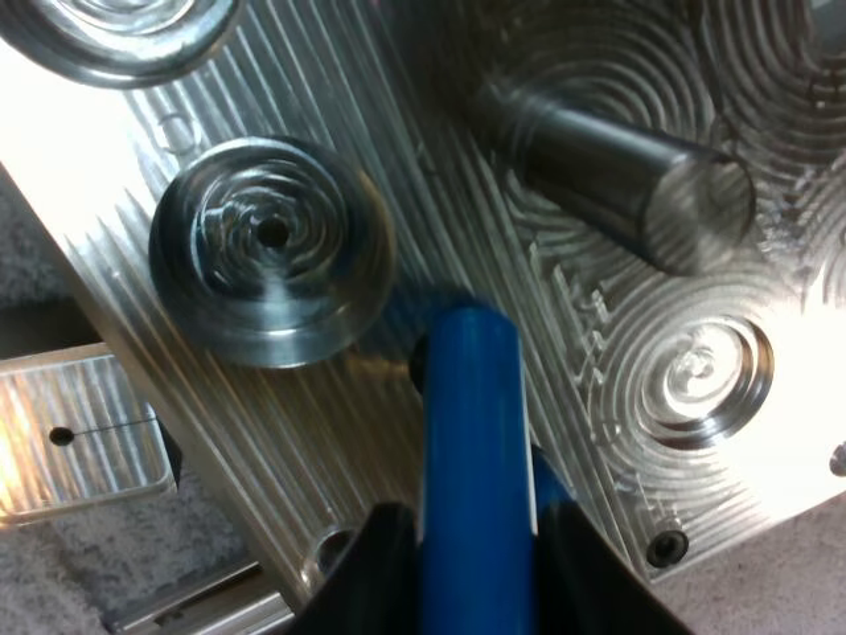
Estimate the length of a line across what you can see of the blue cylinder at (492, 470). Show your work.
Actual size ~ 1.5 cm
Endpoints: (426, 470), (529, 470)
Apparent size = 529 - 426 = 103 px
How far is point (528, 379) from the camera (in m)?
0.16
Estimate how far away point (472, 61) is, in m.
0.13
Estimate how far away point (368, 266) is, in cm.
14.3
